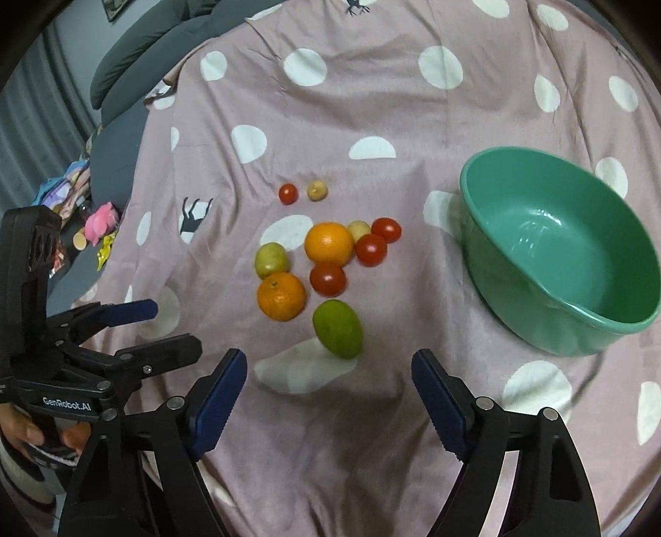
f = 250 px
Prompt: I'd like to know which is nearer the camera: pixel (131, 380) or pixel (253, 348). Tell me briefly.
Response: Measured from the camera, the closer of pixel (131, 380) and pixel (253, 348) is pixel (131, 380).

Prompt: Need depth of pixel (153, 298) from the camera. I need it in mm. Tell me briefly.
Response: Pixel (153, 298) sits 291mm from the camera.

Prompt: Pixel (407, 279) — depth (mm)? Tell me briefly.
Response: The distance between the lens and pixel (407, 279) is 205mm.

